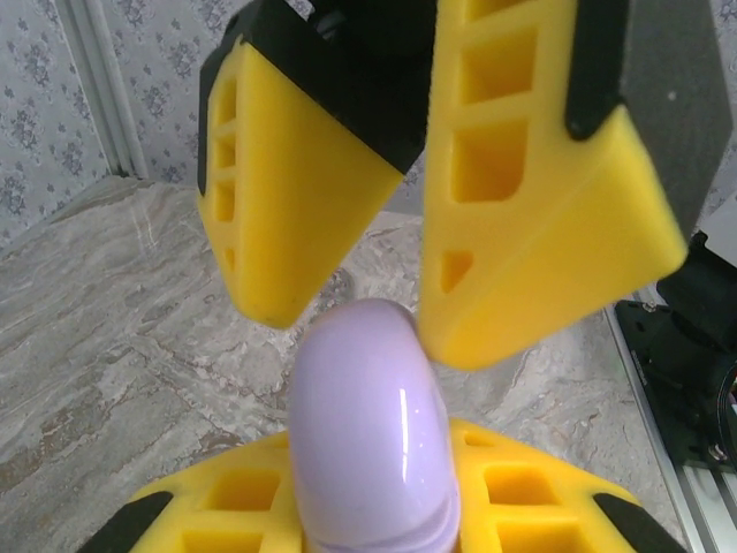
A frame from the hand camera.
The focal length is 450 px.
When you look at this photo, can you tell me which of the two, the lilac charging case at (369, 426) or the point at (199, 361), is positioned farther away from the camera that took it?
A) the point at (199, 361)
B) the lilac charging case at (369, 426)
A) the point at (199, 361)
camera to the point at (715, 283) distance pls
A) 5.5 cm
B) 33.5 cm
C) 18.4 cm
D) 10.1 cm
B) 33.5 cm
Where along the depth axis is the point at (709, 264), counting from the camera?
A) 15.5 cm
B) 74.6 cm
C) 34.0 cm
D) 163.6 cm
C) 34.0 cm
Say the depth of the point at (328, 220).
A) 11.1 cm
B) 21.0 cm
A) 11.1 cm
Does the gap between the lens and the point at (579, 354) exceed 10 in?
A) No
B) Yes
B) Yes
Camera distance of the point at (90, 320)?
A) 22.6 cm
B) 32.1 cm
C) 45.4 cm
C) 45.4 cm
